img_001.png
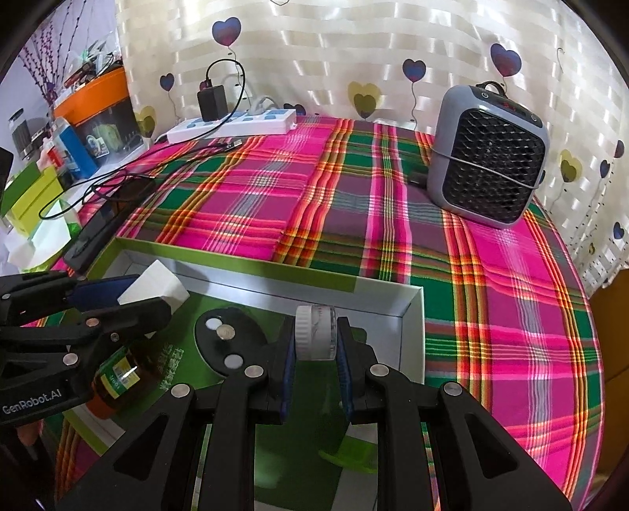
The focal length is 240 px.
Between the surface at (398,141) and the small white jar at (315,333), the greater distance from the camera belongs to the surface at (398,141).
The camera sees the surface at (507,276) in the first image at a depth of sixteen centimetres.
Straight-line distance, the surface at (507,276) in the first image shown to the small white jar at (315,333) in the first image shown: eighteen centimetres.
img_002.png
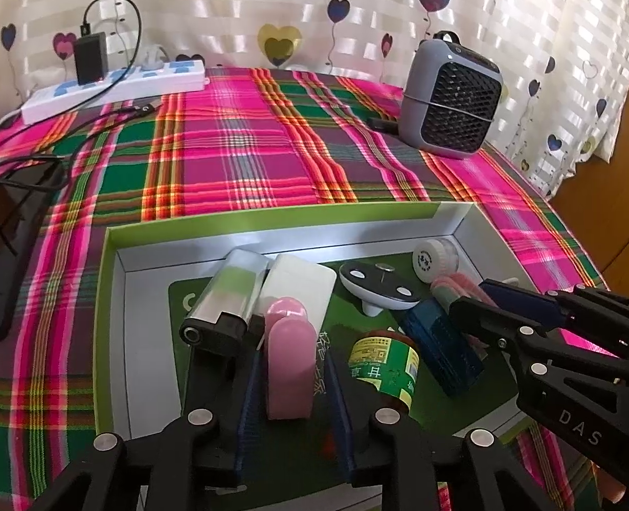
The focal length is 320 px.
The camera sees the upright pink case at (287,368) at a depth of eleven centimetres.
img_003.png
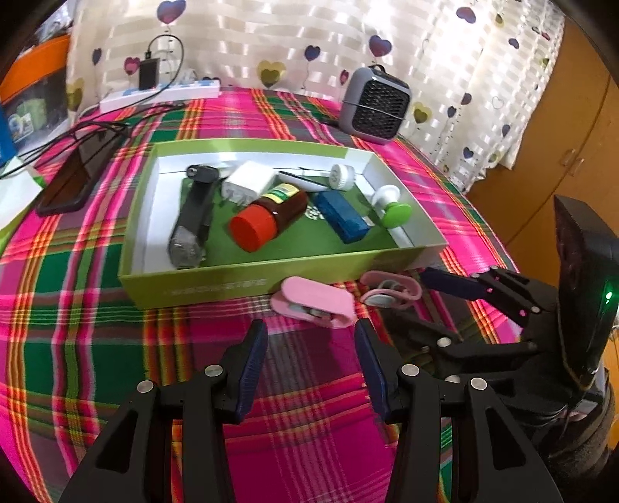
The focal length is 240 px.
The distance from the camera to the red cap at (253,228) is fourteen centimetres.
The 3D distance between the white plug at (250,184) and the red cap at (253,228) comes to six centimetres.
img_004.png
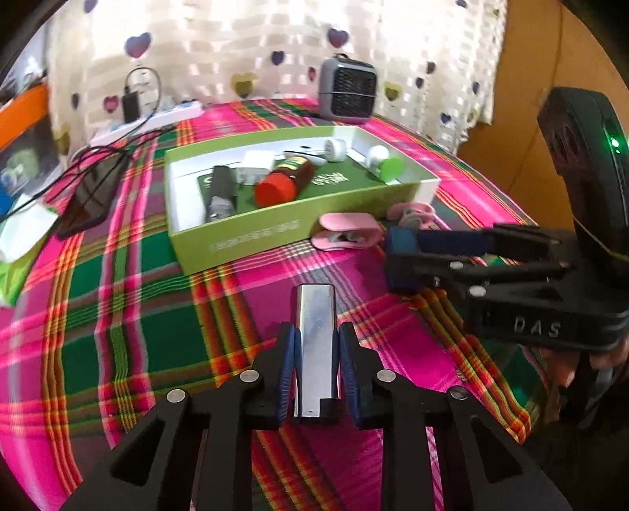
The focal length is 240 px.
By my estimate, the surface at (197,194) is twenty centimetres from the camera.
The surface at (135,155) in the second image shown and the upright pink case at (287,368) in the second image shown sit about twenty-two centimetres from each other.
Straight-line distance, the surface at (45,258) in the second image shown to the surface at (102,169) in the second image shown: nine centimetres.
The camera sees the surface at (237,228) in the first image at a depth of twenty centimetres.
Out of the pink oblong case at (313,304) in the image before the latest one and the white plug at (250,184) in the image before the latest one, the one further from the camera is the white plug.
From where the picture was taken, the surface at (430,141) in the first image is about thirty-four centimetres away.
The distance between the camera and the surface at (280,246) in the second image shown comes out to eighteen centimetres.
